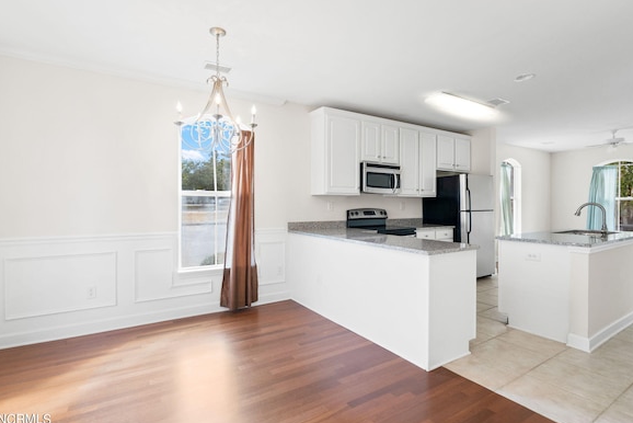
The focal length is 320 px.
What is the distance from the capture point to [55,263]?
110 inches

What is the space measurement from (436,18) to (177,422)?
2997 millimetres

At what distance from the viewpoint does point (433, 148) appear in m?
5.09

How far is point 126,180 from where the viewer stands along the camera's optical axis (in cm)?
310

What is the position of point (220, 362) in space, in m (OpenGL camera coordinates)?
(-0.74, -1.15, -2.44)

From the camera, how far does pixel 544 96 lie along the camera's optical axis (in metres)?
3.86

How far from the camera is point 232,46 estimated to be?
8.46 ft

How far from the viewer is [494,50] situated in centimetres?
270

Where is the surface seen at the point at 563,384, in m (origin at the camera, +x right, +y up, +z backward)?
(1.66, -1.16, -2.25)

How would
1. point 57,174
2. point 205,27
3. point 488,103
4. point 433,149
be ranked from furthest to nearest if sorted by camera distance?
point 433,149 > point 488,103 > point 57,174 > point 205,27

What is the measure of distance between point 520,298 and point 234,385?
2765 mm

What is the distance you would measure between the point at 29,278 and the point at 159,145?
5.41ft

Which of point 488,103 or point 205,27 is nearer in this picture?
point 205,27

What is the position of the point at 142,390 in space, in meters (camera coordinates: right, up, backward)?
(-1.14, -1.17, -2.06)

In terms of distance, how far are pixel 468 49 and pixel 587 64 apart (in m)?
1.20

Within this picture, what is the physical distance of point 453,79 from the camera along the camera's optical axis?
10.9ft

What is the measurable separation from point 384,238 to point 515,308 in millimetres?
1506

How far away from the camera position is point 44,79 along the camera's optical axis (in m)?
2.73

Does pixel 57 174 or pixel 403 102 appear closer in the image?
pixel 57 174

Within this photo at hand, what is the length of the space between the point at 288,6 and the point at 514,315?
3398 mm

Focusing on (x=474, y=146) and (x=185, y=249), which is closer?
(x=185, y=249)

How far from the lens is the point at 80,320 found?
2.91m

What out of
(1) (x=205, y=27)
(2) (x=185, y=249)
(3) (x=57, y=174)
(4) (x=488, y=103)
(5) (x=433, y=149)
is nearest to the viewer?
(1) (x=205, y=27)
